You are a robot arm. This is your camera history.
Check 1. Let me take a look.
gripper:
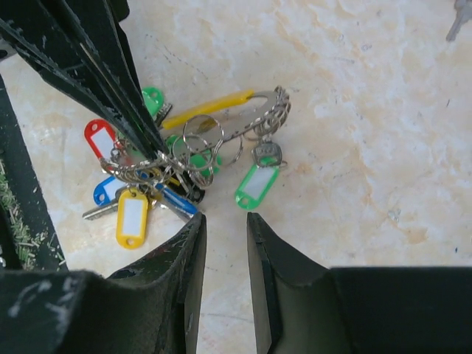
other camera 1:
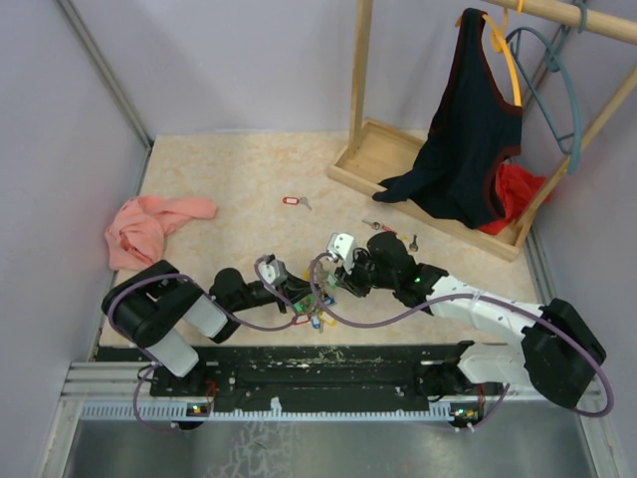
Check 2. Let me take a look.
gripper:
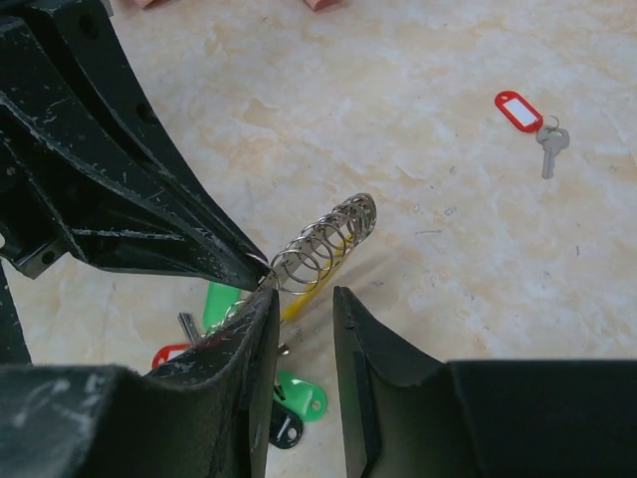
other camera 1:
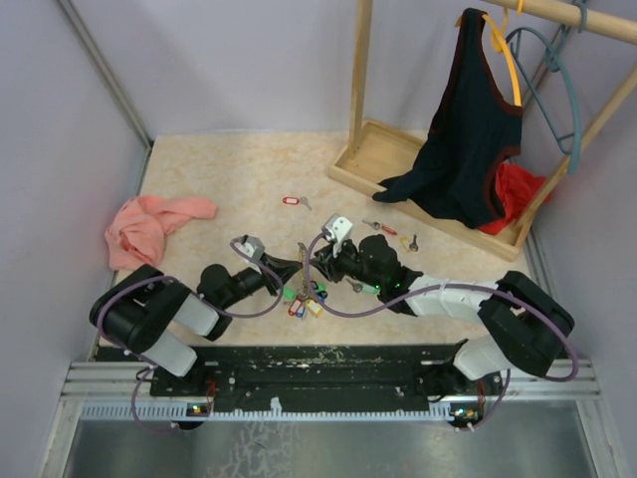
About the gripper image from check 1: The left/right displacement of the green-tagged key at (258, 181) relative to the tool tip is 0.9 in to the right.
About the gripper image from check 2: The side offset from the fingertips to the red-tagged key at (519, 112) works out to 6.9 in to the right.
